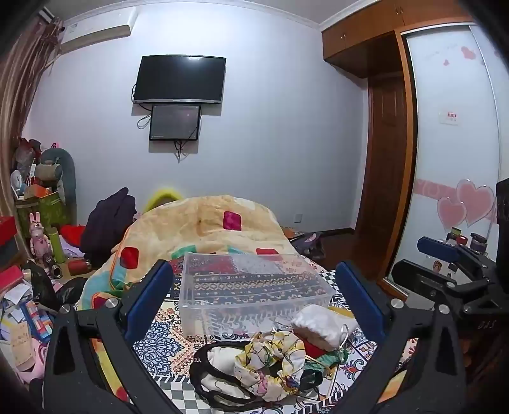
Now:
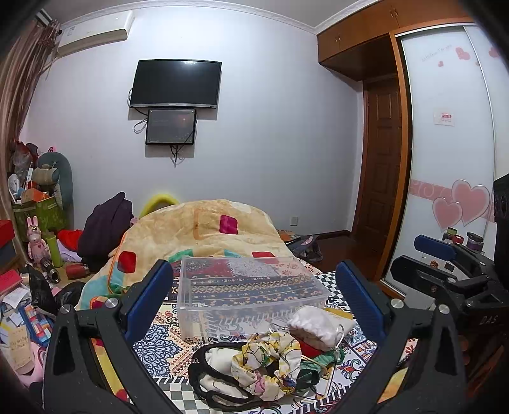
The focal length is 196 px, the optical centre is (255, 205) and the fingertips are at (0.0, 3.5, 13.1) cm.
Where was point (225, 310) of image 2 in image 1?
[228, 308]
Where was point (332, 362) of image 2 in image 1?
[335, 362]
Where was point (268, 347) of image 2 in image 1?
[271, 346]
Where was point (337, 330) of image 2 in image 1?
[341, 329]
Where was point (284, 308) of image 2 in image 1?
[288, 307]
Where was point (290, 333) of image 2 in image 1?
[294, 332]
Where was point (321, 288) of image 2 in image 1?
[326, 286]
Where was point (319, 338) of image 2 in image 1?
[323, 338]
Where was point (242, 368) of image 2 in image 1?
[245, 368]
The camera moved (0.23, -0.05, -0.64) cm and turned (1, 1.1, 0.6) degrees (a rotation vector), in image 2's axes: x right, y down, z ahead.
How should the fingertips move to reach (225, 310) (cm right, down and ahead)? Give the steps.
Match in image 1: (228, 308)
Lens distortion: too large to triangulate
Estimated depth ≈ 24.9 cm
Right of the camera ≈ -4.2 cm
Down from the camera ≈ 14.9 cm
Offset = (right, down, depth) − fingertips = (-4.2, 14.9, 24.9) − (0.0, 3.5, 13.1) = (-4.2, 11.4, 11.8) cm
Between the fingers? no
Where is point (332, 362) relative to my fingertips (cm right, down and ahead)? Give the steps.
Match in image 1: (335, 362)
Lens distortion: too large to triangulate
Estimated depth ≈ 21.3 cm
Right of the camera ≈ 11.9 cm
Down from the camera ≈ 24.1 cm
Offset = (right, down, depth) − fingertips = (11.9, 24.1, 21.3) − (0.0, 3.5, 13.1) = (11.9, 20.6, 8.2) cm
Between the fingers? no
